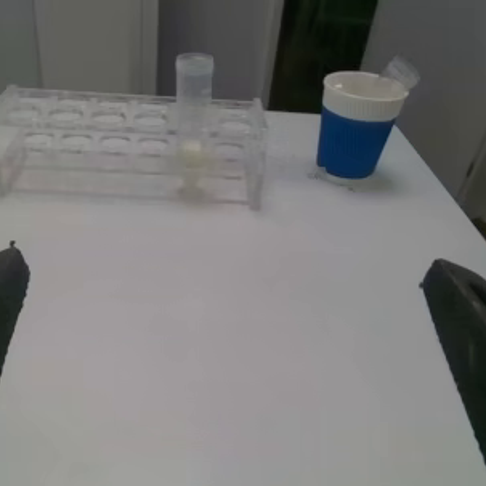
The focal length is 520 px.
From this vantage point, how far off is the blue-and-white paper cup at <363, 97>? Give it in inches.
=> It's about 18.1 inches away.
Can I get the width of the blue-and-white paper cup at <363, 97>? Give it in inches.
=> I'd say 2.5 inches.
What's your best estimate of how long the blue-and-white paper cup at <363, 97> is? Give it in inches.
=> Around 4.0 inches, longest side.
